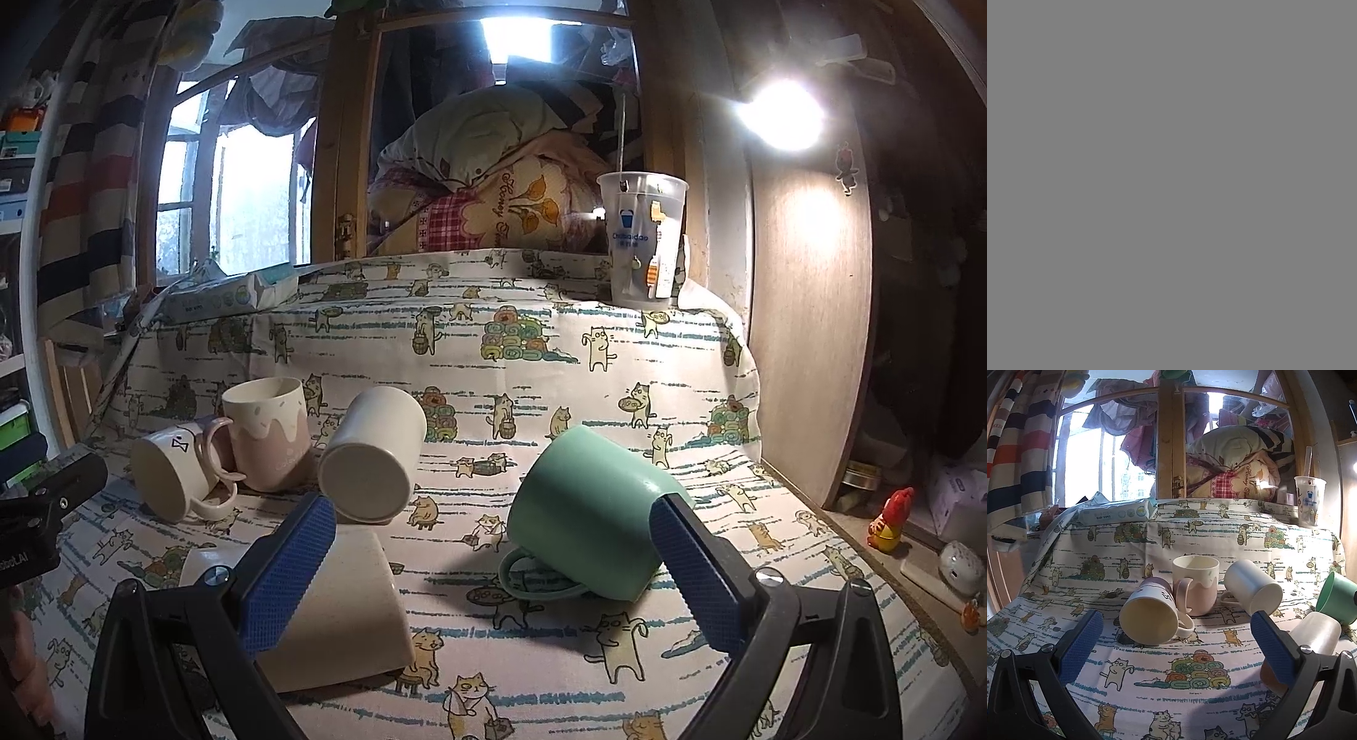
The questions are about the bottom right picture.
Input: So how far away from us is the purple-and-white mug near column 1149, row 616 in this picture?
Output: 0.216 metres
Input: Find the distance between the cat-print cloth near column 1176, row 697 and the camera.
Output: 0.141 metres
Input: How far is the beige cup near column 1316, row 634 from where the picture was taken?
Output: 0.127 metres
Input: Point column 1214, row 483 and the white mug near column 1253, row 590: distance?
Output: 0.440 metres
